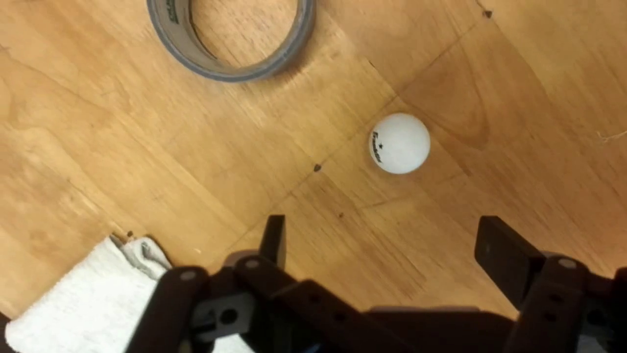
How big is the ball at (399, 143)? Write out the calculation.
Real size ≈ 3.9 cm
Edge pixels: (375, 162), (424, 125)
Size in pixels = sqrt((424 - 375)^2 + (162 - 125)^2) = 61 px
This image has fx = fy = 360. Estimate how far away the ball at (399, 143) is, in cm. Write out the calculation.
Distance from the camera = focal length * real size / size in pixels = 360 * 3.9 / 61 = 23.0 cm
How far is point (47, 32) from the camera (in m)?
0.250
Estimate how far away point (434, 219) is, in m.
0.279
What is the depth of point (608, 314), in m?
0.111
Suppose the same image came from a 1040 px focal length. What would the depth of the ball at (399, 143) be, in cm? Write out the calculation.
Distance from the camera = focal length * real size / size in pixels = 1040 * 3.9 / 61 = 66.5 cm
